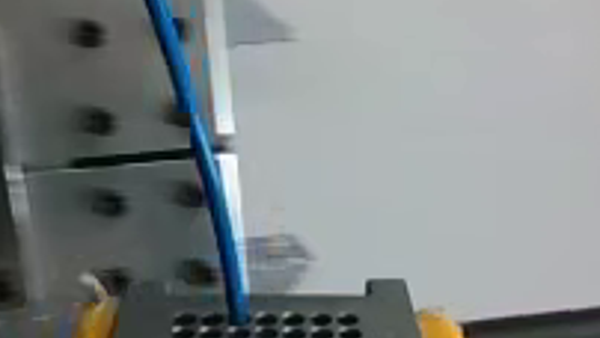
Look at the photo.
**Quick one: depth of point [16, 117]? Round it.**
31cm.

**How far away from the viewer does point [494, 315] sit? Round it.**
40cm.

**Need depth of point [556, 158] from the camera. Round it.**
38cm.

**So how far away from us is point [423, 134] in this picture? Round it.**
37cm.

**Checking: how far is point [298, 102] from my camera right now? Round it.**
36cm.

**Depth estimate for point [295, 25], please. Round it.**
35cm.

**For this image, determine the depth of point [545, 321]. Round it.**
40cm.

